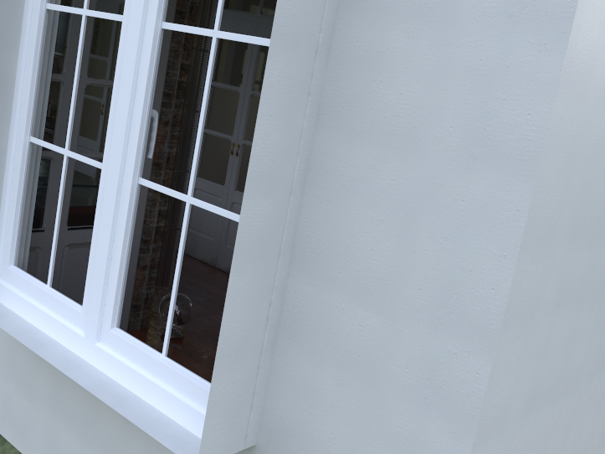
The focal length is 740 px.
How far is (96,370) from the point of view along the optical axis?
274 centimetres

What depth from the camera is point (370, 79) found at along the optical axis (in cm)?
209

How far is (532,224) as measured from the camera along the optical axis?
186 cm

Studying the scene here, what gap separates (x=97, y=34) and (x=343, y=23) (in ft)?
7.94

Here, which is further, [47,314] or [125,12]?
[47,314]

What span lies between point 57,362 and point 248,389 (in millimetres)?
841

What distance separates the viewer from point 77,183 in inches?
170

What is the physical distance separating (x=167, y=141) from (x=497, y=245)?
318 cm

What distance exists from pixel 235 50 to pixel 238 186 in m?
1.19

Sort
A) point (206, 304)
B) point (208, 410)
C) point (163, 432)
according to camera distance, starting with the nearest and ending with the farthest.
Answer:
point (208, 410)
point (163, 432)
point (206, 304)

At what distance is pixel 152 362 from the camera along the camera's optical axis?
2572 millimetres

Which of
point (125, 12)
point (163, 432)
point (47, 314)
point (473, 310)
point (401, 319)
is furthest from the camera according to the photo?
point (47, 314)

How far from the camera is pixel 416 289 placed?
203 cm

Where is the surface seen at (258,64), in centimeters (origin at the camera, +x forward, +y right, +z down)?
(623, -37, -138)

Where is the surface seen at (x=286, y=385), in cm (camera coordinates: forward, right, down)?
(235, -5, 50)

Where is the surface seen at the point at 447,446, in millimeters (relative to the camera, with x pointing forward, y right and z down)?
(2000, 383, 577)

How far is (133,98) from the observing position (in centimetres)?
257

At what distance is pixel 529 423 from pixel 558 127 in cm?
94

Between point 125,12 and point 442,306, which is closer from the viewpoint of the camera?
point 442,306

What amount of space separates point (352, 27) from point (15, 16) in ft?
5.19

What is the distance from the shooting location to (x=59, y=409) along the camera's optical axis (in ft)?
10.4

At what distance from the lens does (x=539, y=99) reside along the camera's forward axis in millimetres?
1784

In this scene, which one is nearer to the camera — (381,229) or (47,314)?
(381,229)
